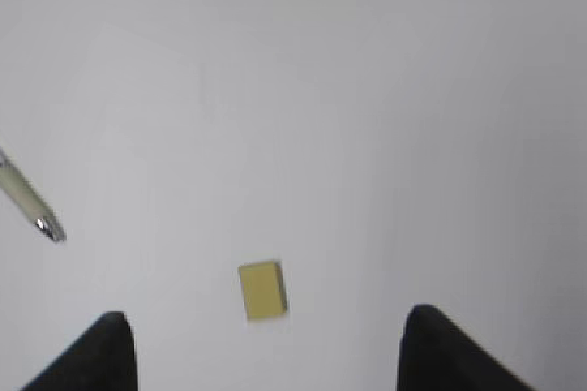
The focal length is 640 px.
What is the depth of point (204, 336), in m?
0.374
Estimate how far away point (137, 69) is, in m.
0.363
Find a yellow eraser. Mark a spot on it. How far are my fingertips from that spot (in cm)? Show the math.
Where the fingertips would meet: pixel (269, 360), depth ≈ 12.1 cm
Yellow eraser: pixel (262, 291), depth ≈ 36.0 cm
Ahead = object depth - fingertip depth = 36.0 - 12.1 = 23.9 cm
Right of the fingertips ≈ -0.6 cm
Down from the fingertips ≈ 1.2 cm
Total distance = √(ahead² + right² + down²) = √(23.9² + (-0.6)² + 1.2²) = 23.9 cm
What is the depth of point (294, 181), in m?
0.365
